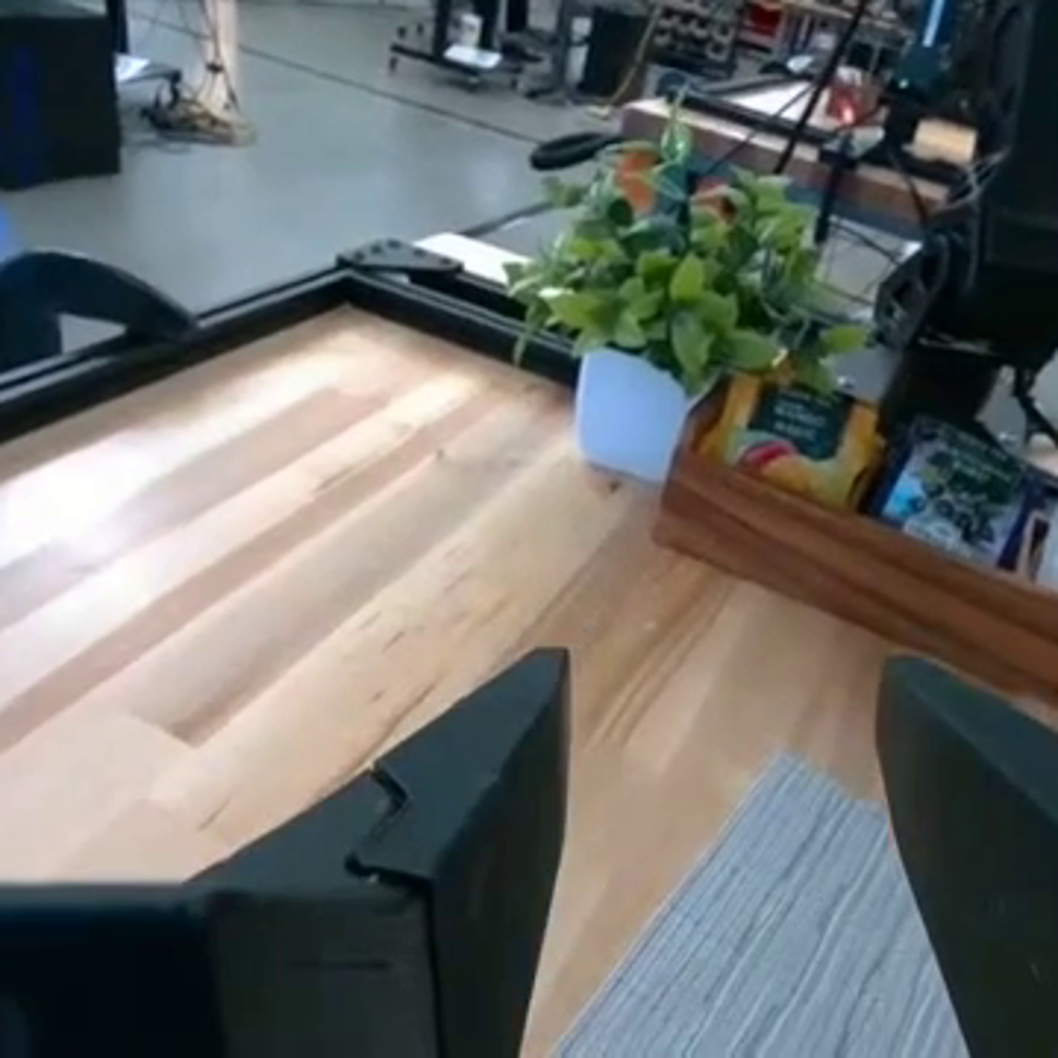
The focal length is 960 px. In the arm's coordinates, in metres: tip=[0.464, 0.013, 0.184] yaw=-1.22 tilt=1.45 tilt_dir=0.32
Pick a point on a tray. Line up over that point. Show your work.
Tray: pixel (947, 592)
Spot straight below the gripper: below the image
Offset right in the image ≈ 0.143 m
Offset up in the image ≈ 0.266 m
Image right, in the arm's axes = (cos(yaw), sin(yaw)) = (cos(-1.22), sin(-1.22)) = (0.344, -0.939)
Image up, in the arm's axes = (-sin(yaw), cos(yaw)) = (0.939, 0.344)
Move = offset right × image right + offset up × image up = 0.143 × (0.344, -0.939) + 0.266 × (0.939, 0.344) = (0.299, -0.043) m
Target = tip + move = (0.464, 0.013) + (0.299, -0.043) = (0.763, -0.030) m
Distance to move = √(0.299² + (-0.043)²) = 0.302 m
Already lined up (within 0.02 m)? 0.302 ≥ 0.02, so no
